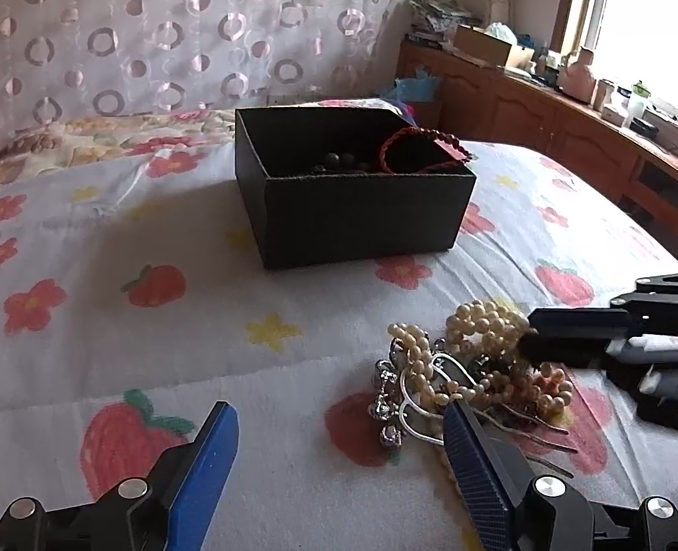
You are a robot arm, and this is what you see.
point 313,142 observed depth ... 30 centimeters.
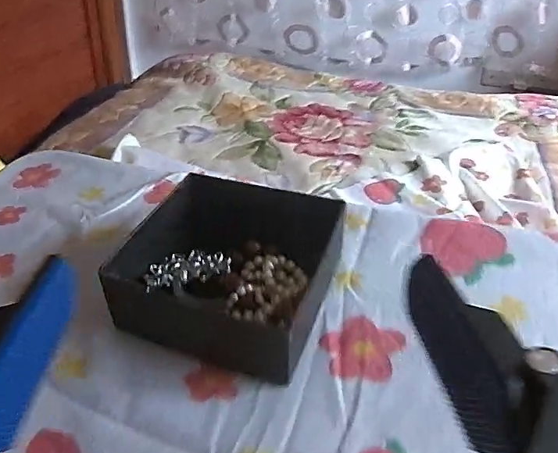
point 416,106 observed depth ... 126 centimeters.
